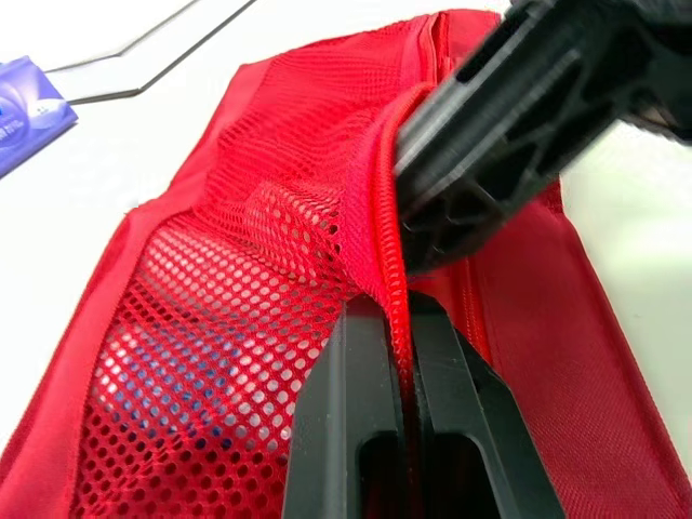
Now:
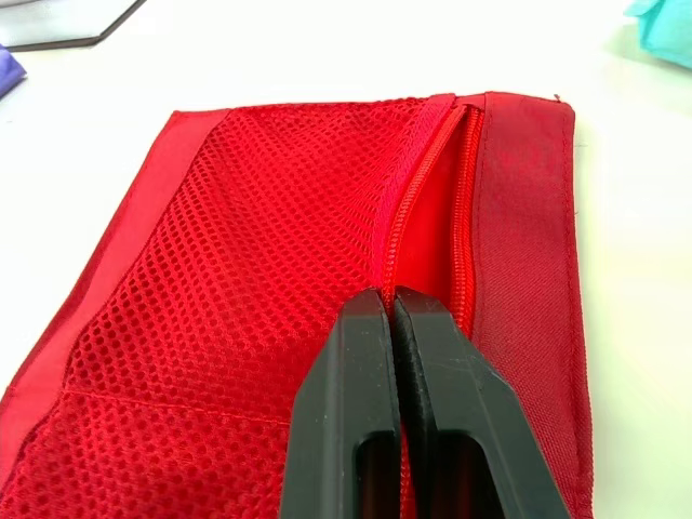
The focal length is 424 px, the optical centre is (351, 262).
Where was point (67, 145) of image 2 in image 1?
[108, 165]
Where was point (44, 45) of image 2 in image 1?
[95, 98]
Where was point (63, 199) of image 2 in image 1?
[101, 203]
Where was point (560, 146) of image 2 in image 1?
hidden
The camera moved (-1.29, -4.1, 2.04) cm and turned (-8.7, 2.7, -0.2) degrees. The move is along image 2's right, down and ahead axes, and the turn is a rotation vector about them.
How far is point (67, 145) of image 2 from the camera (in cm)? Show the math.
Match in image 1: (108, 165)
Lens distortion: small
With the camera's turn undone = (108, 165) rotated by (8.7, -2.7, 0.2) degrees = (68, 89)
Parallax in y = 89 - 145 = -56 px
Pixels from centre = 89 - 262 = -173 px
Depth = (focal length * move down - pixels from centre * move ahead) / parallax = (424 * (-4.1) - (-173) * 2.04) / (-56) = (-1738.4 - (-352.92)) / (-56) = -1385.48 / (-56) = 24.7 cm
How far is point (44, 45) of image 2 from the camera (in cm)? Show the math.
Match in image 1: (95, 98)
Lens distortion: too large to triangulate
Estimated depth ≈ 35.4 cm
